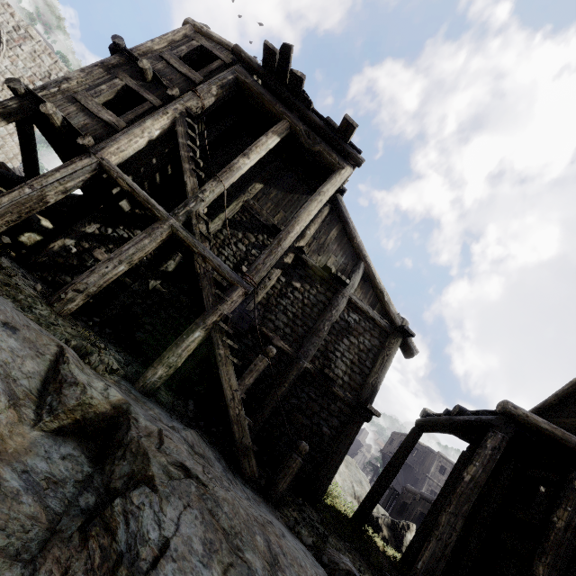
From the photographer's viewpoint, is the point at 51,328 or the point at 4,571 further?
the point at 51,328

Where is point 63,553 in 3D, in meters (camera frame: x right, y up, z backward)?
(-2.35, -2.78, -3.01)

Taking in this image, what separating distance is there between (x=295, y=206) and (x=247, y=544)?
30.6 ft

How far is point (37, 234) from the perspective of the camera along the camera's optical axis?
7.94 m

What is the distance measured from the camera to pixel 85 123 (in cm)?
720

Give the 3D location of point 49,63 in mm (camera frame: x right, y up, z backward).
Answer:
(-12808, 12036, -15438)

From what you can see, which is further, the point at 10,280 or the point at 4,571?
the point at 10,280

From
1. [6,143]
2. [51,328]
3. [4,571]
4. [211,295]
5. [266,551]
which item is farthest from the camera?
[6,143]

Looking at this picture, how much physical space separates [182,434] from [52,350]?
2.51m

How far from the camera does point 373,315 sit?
396 inches

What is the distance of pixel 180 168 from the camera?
9781mm

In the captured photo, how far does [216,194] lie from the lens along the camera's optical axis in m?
7.52

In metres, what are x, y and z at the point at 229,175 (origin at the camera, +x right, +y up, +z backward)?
(-1.54, 3.00, -7.64)

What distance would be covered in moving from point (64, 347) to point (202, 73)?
852 cm

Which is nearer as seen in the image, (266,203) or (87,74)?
(87,74)

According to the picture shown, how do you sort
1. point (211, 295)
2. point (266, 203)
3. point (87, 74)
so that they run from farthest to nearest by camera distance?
point (266, 203)
point (87, 74)
point (211, 295)

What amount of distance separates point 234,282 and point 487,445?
749 centimetres

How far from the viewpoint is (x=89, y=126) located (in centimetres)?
722

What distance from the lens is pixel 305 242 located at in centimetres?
1023

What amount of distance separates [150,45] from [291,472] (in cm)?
1189

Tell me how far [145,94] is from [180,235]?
4346 millimetres

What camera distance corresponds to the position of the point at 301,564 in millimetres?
3875

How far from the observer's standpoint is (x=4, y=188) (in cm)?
785
